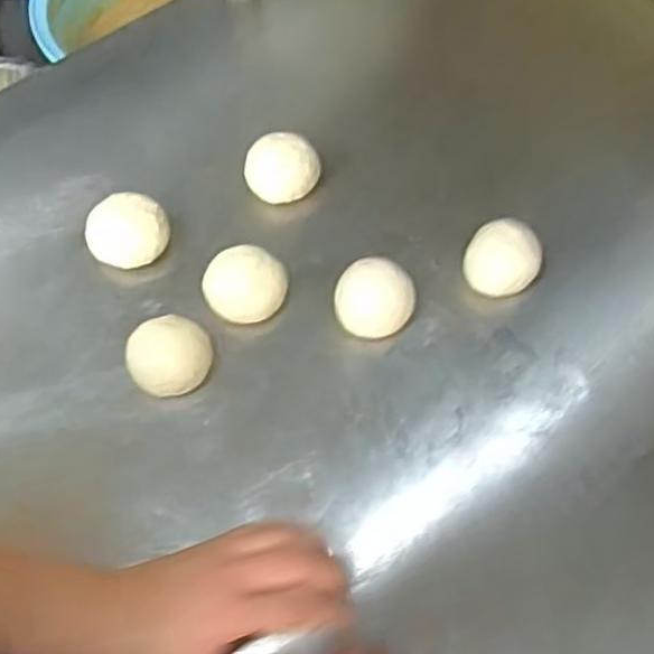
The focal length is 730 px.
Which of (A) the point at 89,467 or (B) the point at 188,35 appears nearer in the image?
(A) the point at 89,467

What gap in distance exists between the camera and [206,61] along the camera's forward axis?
682 millimetres

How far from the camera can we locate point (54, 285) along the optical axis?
597mm

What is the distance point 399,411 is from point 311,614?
0.152 m

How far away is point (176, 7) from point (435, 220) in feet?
1.079

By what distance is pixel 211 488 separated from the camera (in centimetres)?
48.2

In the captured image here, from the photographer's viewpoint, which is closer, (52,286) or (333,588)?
(333,588)

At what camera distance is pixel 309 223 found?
589 millimetres

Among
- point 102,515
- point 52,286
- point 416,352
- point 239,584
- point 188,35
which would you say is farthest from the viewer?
point 188,35

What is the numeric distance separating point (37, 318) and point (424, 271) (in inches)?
11.98

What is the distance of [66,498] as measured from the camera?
0.475 metres

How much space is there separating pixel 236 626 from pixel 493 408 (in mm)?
227

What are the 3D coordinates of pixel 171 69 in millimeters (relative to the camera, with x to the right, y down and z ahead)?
(-142, -236, 677)

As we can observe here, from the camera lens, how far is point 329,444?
49.5 cm

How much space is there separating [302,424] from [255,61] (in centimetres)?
37.4

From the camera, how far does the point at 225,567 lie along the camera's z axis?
0.415m

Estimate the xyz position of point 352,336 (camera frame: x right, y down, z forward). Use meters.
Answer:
(0.018, 0.007, 0.527)

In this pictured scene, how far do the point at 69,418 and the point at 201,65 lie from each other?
1.173 ft

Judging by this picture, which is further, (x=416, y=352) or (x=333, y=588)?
(x=416, y=352)

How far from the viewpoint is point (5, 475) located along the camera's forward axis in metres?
0.481

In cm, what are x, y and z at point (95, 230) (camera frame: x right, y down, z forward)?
(-17.4, -7.3, 55.4)

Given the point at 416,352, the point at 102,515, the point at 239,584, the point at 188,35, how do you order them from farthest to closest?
the point at 188,35 > the point at 416,352 > the point at 102,515 > the point at 239,584

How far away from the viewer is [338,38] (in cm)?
73.8
